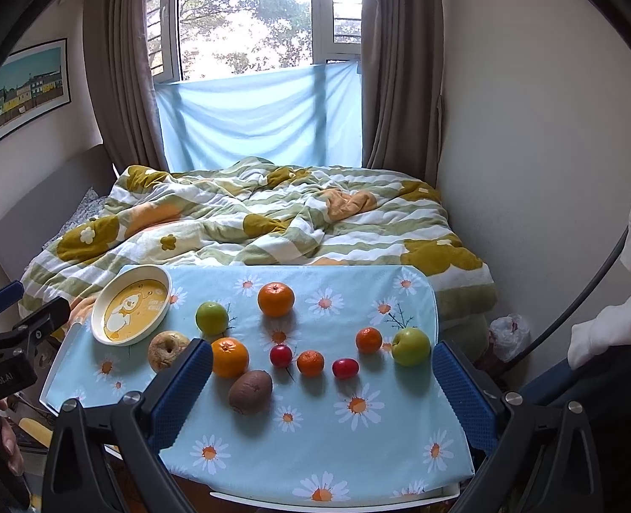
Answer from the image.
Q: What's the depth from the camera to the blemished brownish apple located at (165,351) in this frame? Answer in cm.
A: approx. 29.4 centimetres
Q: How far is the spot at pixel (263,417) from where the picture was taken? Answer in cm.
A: approx. 27.9 centimetres
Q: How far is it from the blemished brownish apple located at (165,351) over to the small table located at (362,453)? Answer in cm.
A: approx. 28.5 centimetres
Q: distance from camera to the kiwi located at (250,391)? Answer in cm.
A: approx. 27.5 centimetres
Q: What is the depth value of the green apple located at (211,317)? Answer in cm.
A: approx. 36.1 centimetres
